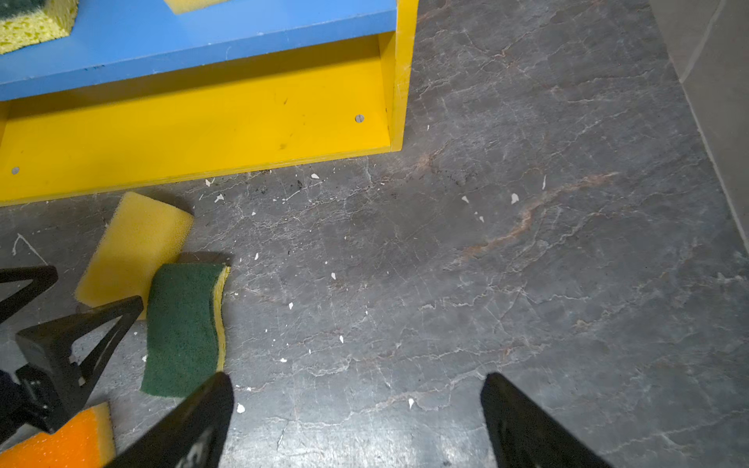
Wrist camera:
> In image coordinates, is the end effector's position right of the yellow sponge at [144, 238]? (Y/N)
Y
> As pictured, is the blue board at [131, 39] to the left or the right of the gripper fingers?
left
> The gripper stays where it is. In which sideways direction in the picture should the dark-green sponge at [183, 319] be moved to line up with it?
right
> The dark-green sponge at [183, 319] stays put while the blue board at [131, 39] is moved to it. Is that move closer to the camera or farther from the camera?
farther
> Is the yellow sponge at [144, 238] supposed to come closer to the camera or go farther from the camera to get to the blue board at [131, 39]?
closer
> Within the camera frame, is the yellow sponge at [144, 238] situated up or down from the dark-green sponge at [183, 319]?
up
